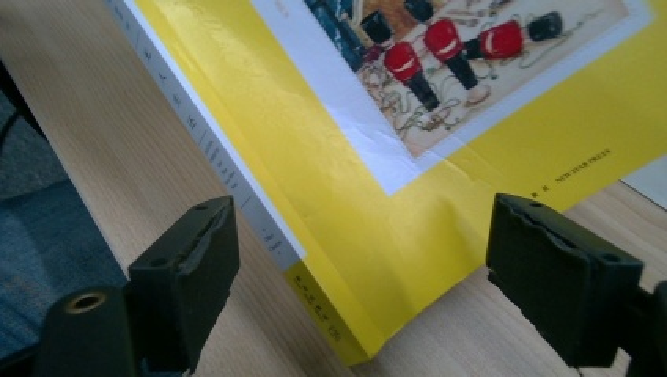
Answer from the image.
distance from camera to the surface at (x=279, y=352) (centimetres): 13
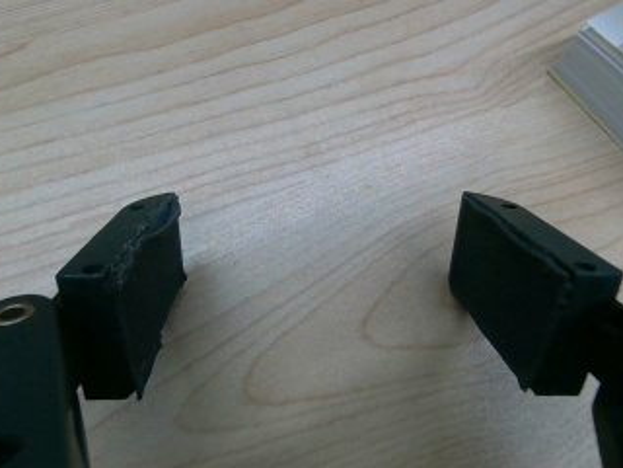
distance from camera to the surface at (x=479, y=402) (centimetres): 9
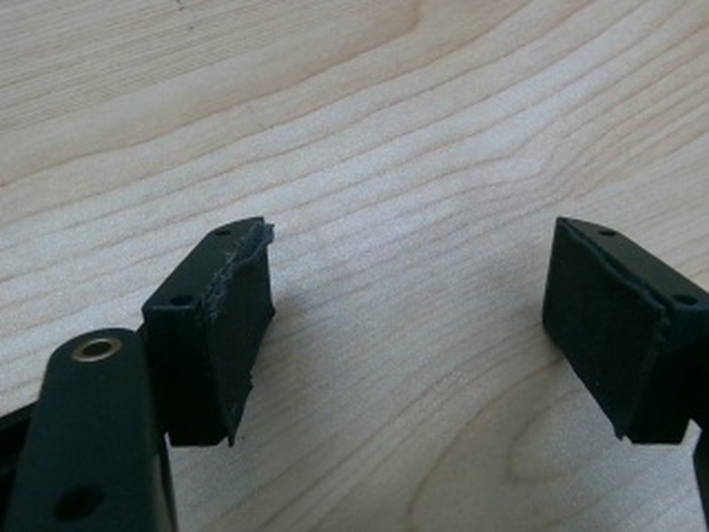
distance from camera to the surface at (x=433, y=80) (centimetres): 14
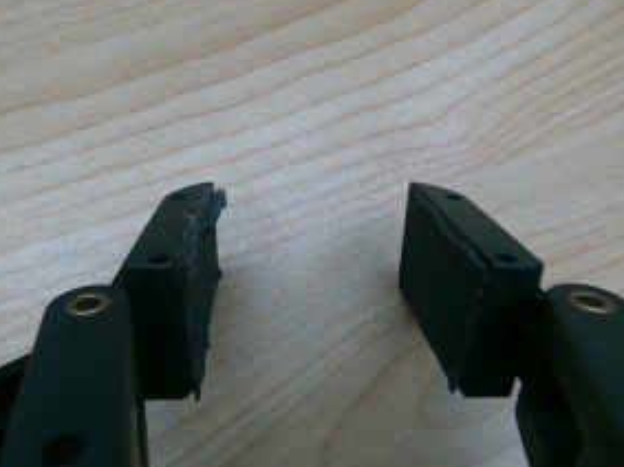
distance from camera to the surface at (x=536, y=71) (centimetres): 14
